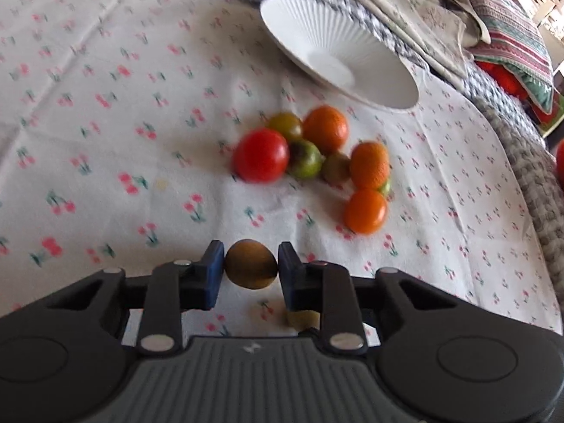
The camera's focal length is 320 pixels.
If a depth cutoff kept only the closer of the red tomato located at x=261, y=154 and the small brown round fruit located at x=249, y=261, would the red tomato located at x=261, y=154 be cut out?
=> Yes
Leaving out the nearer of the small brown round fruit located at x=249, y=261 and the red tomato located at x=261, y=154 to the camera, is the small brown round fruit located at x=249, y=261 the one left?
=> No
If the cherry-print cloth located at x=82, y=105 swapped spots with whatever lies at the centre of the frame, would the centre item head right or left?
=> Left
